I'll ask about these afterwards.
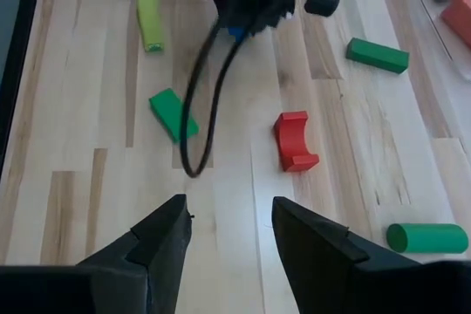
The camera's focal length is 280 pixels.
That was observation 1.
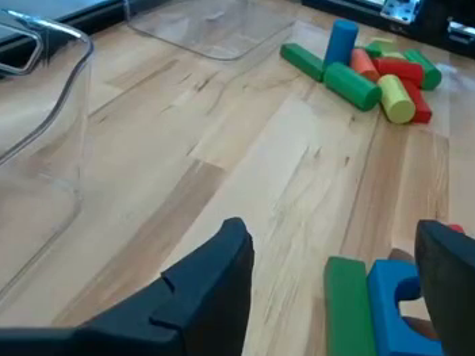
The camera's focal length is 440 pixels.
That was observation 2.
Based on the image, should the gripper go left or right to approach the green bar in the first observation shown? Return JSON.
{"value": "right"}
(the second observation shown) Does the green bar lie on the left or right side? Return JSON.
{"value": "right"}
